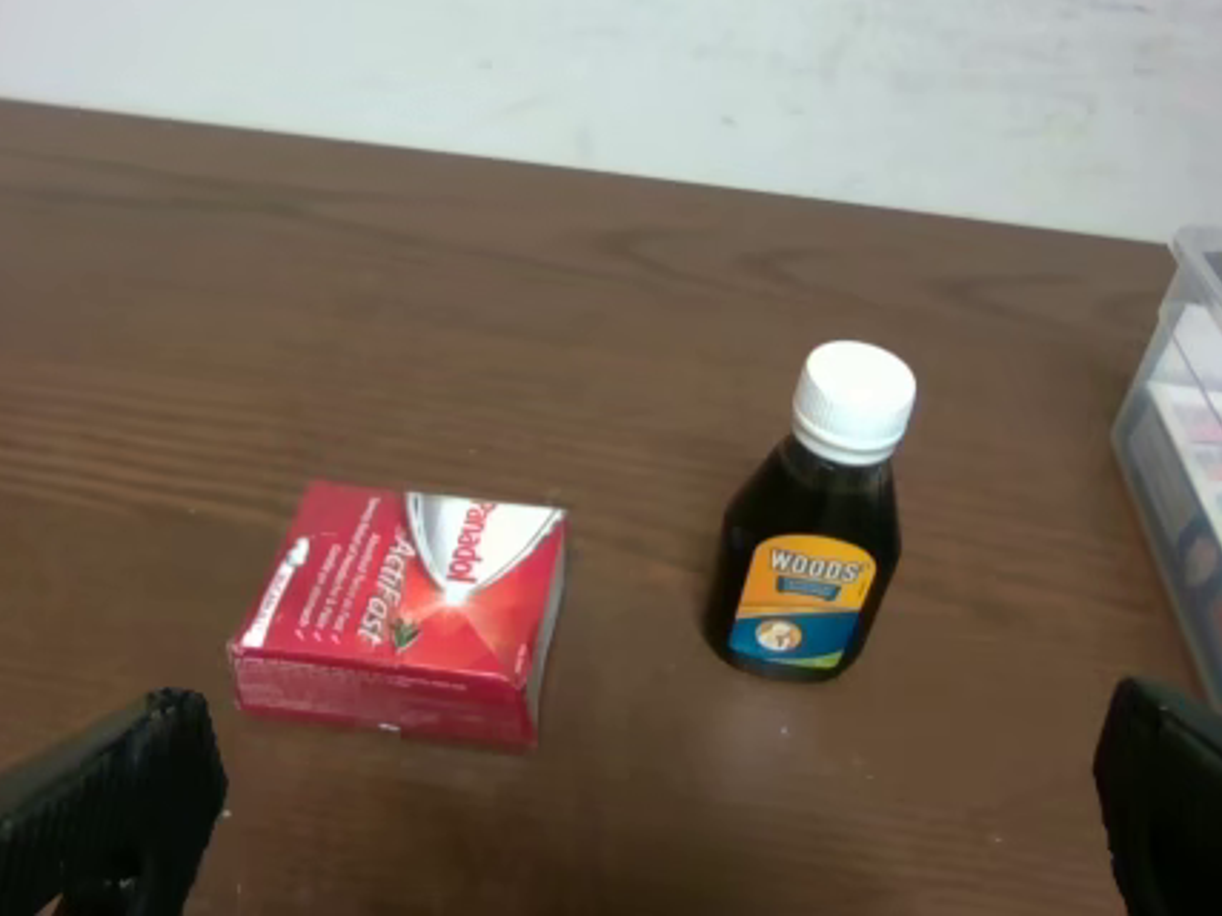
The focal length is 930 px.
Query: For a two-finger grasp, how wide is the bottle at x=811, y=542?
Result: 4.6 centimeters
